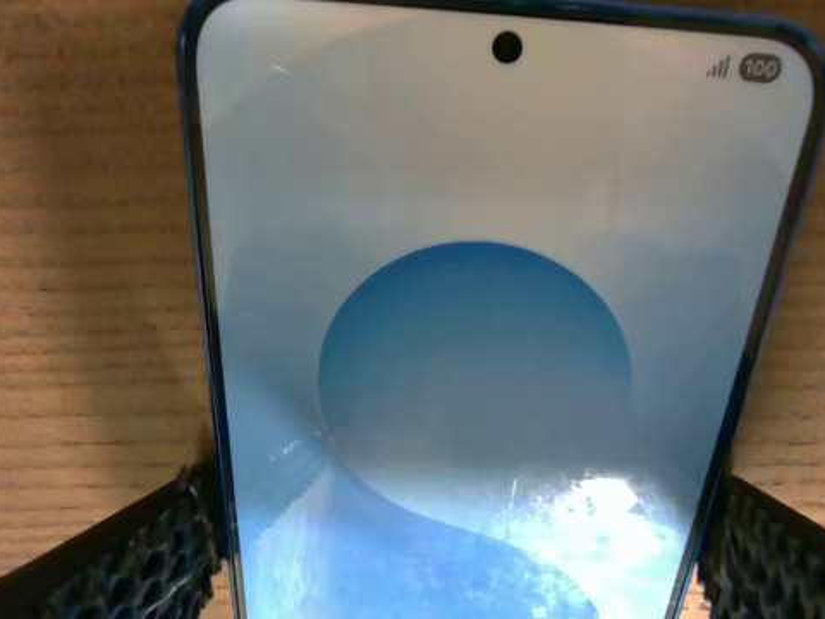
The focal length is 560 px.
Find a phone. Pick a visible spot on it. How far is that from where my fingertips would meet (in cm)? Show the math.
Where the fingertips would meet: pixel (458, 507), depth ≈ 9.5 cm
Phone: pixel (502, 177), depth ≈ 7.3 cm
Forward = object depth - fingertip depth = 7.3 - 9.5 = -2.2 cm
Right of the fingertips ≈ 0.6 cm
Down from the fingertips ≈ -5.1 cm
Total distance = √(forward² + right² + down²) = √((-2.2)² + 0.6² + (-5.1)²) = 5.6 cm
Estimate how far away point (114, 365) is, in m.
0.087
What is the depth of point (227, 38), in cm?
6.8
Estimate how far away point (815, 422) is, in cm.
8.9
